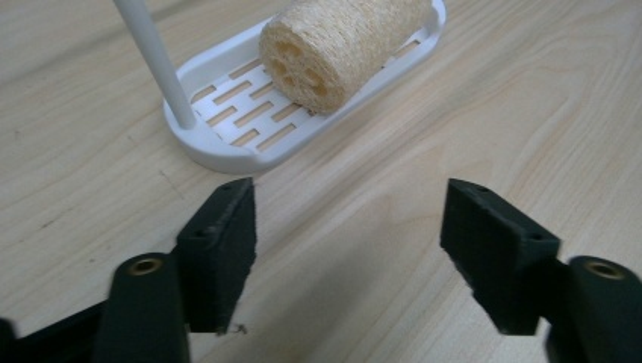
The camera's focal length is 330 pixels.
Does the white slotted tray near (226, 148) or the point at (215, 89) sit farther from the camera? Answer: Looks like the point at (215, 89).
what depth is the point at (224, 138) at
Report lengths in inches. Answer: The point at (224, 138) sits about 6.1 inches away.
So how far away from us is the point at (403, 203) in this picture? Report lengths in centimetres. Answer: Estimated at 14.8 centimetres.
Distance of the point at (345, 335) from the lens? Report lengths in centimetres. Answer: The camera is 12.2 centimetres from the point at (345, 335).
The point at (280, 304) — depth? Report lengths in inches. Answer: Maybe 4.9 inches.
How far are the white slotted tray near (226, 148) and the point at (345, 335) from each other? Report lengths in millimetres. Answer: Close to 88 millimetres.
